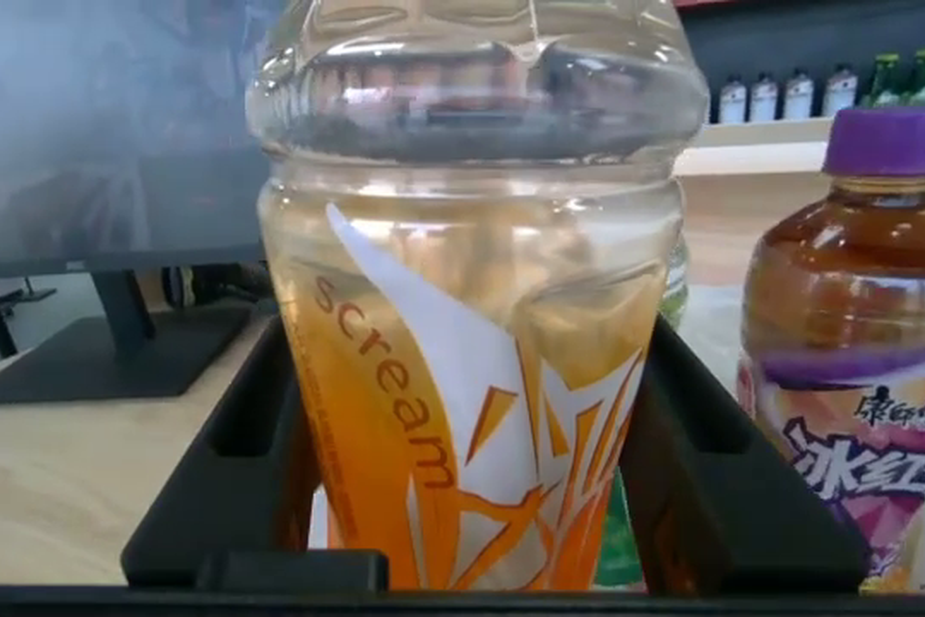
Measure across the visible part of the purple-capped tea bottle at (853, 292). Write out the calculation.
Actual span ≈ 12.3 cm
Endpoints: (853, 110), (853, 521)
Span in the image = 521 - 110 = 411 px
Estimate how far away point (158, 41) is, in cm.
49.4
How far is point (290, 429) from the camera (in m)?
0.085
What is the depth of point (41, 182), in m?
0.536
